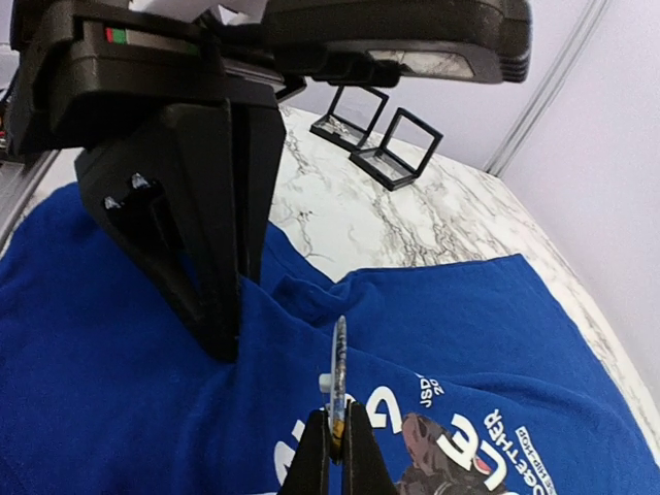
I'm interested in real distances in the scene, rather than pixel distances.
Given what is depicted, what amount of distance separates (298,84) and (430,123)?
1.846 feet

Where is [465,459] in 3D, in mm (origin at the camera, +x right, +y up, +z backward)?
(87, -129, -175)

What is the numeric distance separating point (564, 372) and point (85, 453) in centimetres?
37.9

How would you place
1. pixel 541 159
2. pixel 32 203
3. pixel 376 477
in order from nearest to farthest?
1. pixel 376 477
2. pixel 32 203
3. pixel 541 159

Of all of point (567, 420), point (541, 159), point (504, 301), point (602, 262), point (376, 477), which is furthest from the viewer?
point (541, 159)

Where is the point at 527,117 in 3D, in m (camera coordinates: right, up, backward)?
(0.437, 0.272, -0.633)

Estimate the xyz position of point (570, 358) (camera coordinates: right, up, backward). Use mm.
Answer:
(265, -120, -300)

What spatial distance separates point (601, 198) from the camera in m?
0.482

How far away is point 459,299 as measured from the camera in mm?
295

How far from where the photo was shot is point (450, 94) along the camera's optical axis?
0.586m

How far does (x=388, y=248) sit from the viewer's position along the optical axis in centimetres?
31.5

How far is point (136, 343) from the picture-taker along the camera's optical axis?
0.147 meters

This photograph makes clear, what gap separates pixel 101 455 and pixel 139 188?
109 mm

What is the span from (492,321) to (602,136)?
1.578 feet

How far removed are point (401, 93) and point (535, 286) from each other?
0.387 metres

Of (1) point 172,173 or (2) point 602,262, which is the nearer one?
(1) point 172,173

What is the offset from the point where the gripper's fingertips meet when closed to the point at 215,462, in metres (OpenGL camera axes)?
(-0.043, -0.034, -0.025)

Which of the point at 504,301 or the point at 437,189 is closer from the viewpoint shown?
the point at 504,301

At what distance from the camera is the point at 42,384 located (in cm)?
11.6

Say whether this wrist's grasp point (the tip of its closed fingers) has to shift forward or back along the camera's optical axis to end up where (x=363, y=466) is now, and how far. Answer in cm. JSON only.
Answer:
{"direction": "back", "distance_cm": 2.9}

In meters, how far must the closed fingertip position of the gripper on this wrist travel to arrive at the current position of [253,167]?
0.079

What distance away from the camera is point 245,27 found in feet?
0.287

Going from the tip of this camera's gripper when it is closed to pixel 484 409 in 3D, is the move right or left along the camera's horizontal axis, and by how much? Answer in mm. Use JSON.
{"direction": "right", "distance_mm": 107}

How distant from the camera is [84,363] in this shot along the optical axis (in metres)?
0.131

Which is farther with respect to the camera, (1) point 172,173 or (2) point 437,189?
(2) point 437,189

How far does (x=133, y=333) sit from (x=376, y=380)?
0.423ft

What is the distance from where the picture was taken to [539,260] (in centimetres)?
45.4
